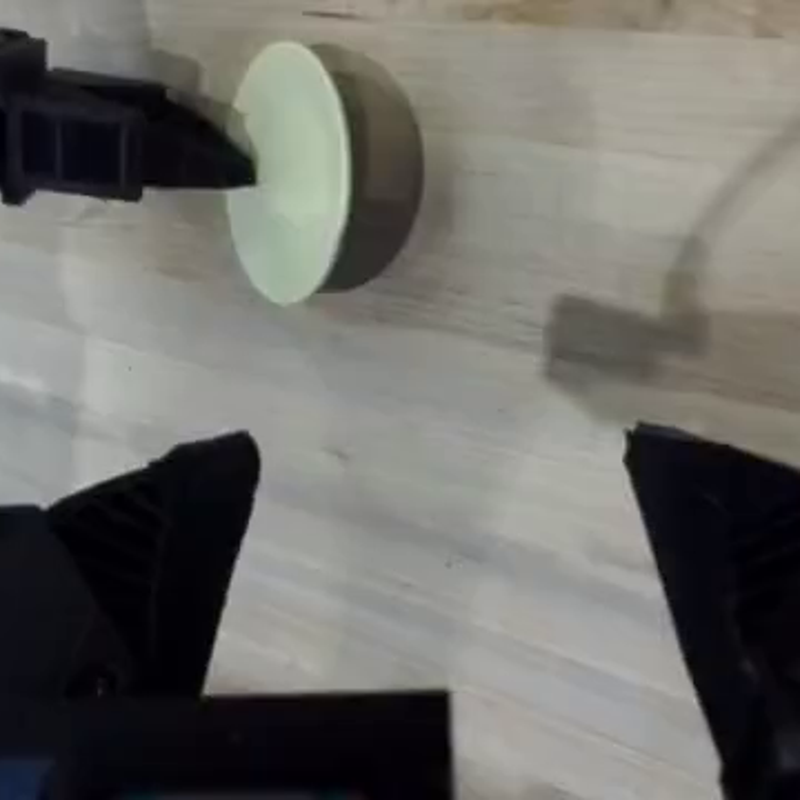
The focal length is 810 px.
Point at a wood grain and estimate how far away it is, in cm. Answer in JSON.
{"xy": [716, 256], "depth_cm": 32.6}
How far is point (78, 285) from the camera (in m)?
0.475
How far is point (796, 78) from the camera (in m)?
0.300
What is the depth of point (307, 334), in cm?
41.6
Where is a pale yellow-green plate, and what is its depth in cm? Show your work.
Pixel: (290, 210)
Opposite edges: (288, 43), (288, 303)
Span in the image = 303 - 43 = 260 px
Actual span ~ 11.6 cm
Depth = focal length * actual span / span in the image = 810 * 11.6 / 260 = 36.1 cm
